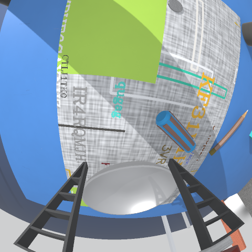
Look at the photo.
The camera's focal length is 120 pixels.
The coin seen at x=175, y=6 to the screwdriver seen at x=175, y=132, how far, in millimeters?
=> 156 mm.
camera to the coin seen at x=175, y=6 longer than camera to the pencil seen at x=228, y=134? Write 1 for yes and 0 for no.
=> 0
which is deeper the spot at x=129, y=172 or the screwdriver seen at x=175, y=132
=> The spot at x=129, y=172.
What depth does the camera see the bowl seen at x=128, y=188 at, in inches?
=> 8 in.
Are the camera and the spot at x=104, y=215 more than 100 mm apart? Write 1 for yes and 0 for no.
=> 1
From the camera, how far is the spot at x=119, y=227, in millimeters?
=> 1998 mm.
